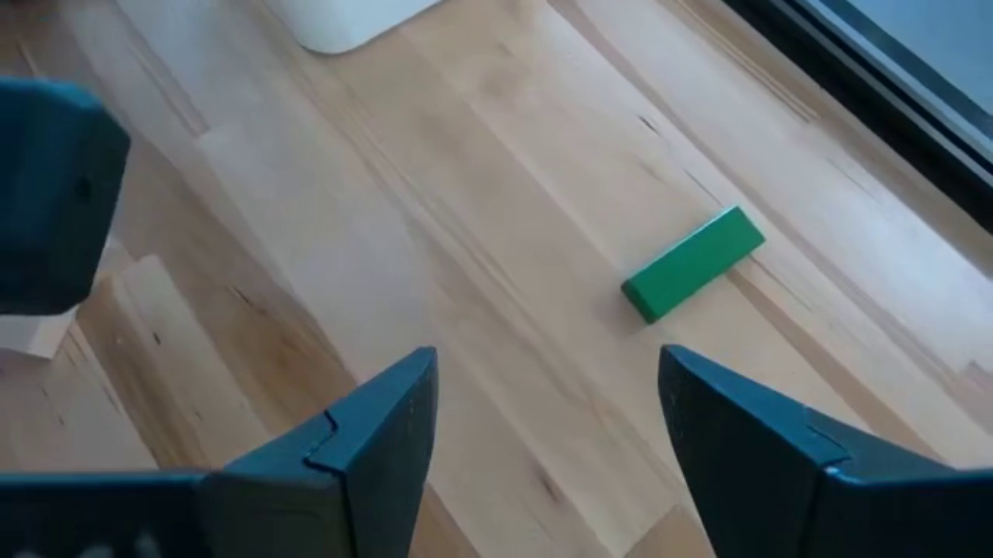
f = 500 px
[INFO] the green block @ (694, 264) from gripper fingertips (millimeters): 165
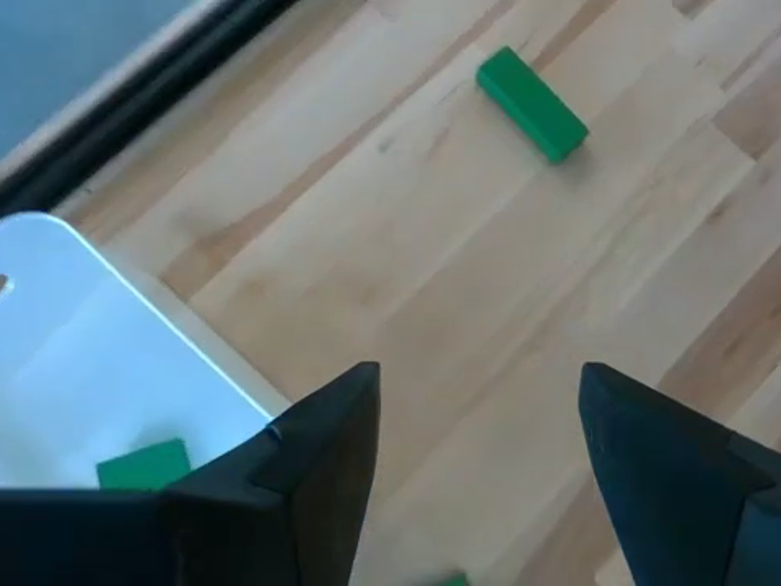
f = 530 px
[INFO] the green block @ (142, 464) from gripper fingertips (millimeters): 225
